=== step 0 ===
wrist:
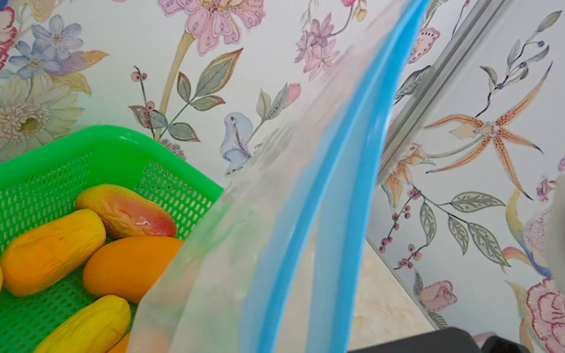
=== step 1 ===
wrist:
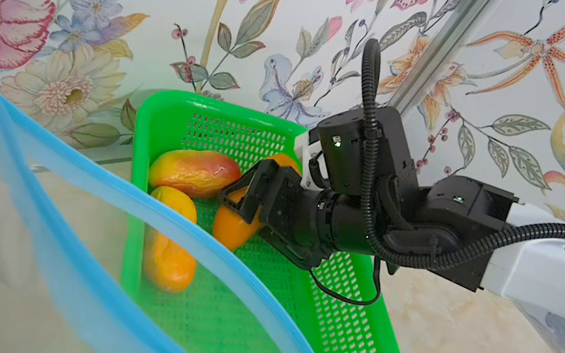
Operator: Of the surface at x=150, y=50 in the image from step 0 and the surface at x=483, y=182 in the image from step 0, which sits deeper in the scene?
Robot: the surface at x=483, y=182 in the image from step 0
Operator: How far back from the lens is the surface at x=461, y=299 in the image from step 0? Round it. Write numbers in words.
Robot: eighty centimetres
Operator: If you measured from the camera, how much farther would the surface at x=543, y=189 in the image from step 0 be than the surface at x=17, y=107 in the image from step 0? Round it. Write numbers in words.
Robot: twenty-four centimetres
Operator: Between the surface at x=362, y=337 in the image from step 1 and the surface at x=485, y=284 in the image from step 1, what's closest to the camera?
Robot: the surface at x=485, y=284 in the image from step 1
